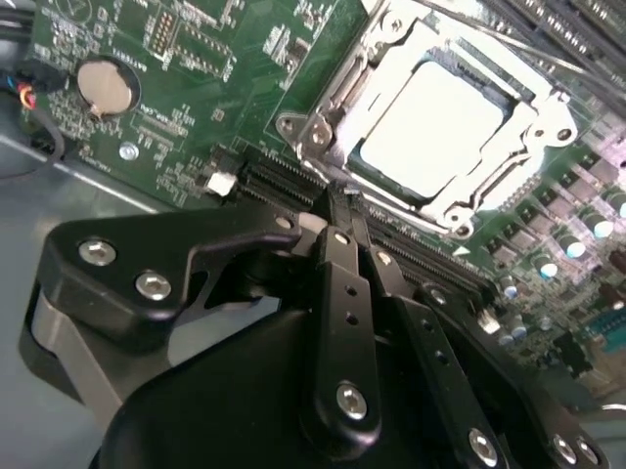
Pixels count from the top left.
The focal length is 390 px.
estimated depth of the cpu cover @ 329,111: 0.146 m.
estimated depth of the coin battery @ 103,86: 0.144 m.
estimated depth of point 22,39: 0.151 m.
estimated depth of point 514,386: 0.090 m.
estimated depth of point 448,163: 0.154 m.
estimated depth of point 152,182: 0.173 m.
